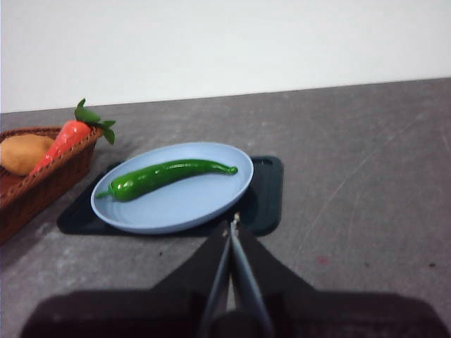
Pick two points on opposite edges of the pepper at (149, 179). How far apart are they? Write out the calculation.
Physical size ≈ 15.6 cm
Opposite edges: (97, 193), (218, 163)
Apparent size = √((218 - 97)² + (193 - 163)²) = 125 px
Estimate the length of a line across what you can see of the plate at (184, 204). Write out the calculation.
Physical size ≈ 19.2 cm
Opposite edges: (93, 211), (252, 165)
Apparent size = √((252 - 93)² + (211 - 165)²) = 166 px
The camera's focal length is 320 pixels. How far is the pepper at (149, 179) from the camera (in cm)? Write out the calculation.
Distance = focal length × physical size / apparent size = 320 × 15.6 / 125 = 39.9 cm
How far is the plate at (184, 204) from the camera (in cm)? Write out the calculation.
Distance = focal length × physical size / apparent size = 320 × 19.2 / 166 = 37.0 cm
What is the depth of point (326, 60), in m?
0.696
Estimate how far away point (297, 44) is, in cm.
69.0
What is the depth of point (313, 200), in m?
0.369
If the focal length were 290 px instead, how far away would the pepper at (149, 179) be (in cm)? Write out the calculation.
Distance = focal length × physical size / apparent size = 290 × 15.6 / 125 = 36.2 cm
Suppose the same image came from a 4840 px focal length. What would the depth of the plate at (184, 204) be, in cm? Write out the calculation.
Distance = focal length × physical size / apparent size = 4840 × 19.2 / 166 = 559.8 cm
